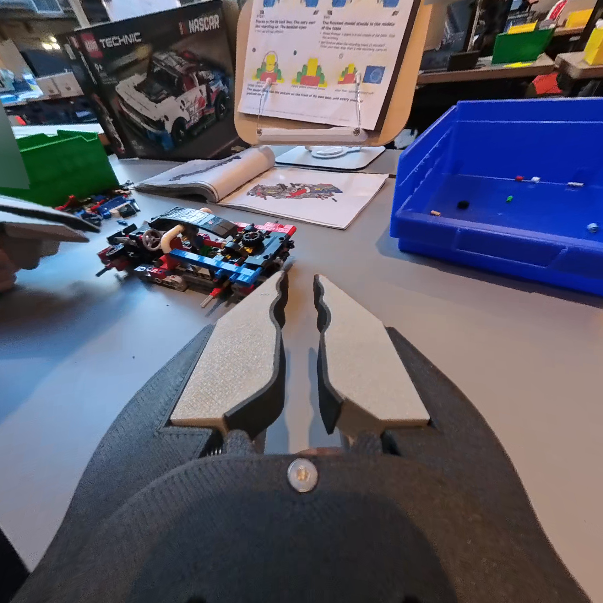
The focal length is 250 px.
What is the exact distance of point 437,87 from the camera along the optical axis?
129.7 centimetres

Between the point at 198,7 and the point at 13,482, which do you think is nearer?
the point at 13,482

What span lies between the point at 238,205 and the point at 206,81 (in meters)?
0.360

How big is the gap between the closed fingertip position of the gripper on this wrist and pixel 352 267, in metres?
0.149

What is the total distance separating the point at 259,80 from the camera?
484mm

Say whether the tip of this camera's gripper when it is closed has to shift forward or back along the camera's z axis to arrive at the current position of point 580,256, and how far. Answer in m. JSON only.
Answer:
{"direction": "forward", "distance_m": 0.047}

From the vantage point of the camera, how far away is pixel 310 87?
45.2 centimetres

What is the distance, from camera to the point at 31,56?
4489 mm

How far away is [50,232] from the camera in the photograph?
274mm

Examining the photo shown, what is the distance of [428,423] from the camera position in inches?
2.51

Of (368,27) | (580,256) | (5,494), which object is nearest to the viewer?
(5,494)

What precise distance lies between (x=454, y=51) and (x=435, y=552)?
2012 millimetres

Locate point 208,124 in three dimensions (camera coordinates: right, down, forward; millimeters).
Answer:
(-227, -432, 616)

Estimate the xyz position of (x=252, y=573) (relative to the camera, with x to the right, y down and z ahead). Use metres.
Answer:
(-0.007, 0.041, 0.038)

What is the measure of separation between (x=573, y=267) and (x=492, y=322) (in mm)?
76

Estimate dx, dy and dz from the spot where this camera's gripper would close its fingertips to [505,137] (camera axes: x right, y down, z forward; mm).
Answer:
(307, -232, 228)

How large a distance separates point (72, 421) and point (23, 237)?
0.692 feet

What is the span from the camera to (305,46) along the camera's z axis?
440 millimetres

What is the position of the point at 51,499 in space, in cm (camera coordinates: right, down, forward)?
(-15.2, 12.0, 15.4)

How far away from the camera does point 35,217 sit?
297 millimetres

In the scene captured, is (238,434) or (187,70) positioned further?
(187,70)

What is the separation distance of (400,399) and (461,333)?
0.177m

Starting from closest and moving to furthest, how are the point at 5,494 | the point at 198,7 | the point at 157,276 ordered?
the point at 5,494, the point at 157,276, the point at 198,7

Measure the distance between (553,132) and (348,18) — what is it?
1.172 ft

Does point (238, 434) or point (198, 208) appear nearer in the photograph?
point (238, 434)

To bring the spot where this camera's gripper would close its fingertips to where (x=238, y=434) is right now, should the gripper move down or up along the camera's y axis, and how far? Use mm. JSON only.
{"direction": "down", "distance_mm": 46}

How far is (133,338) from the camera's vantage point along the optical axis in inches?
9.55
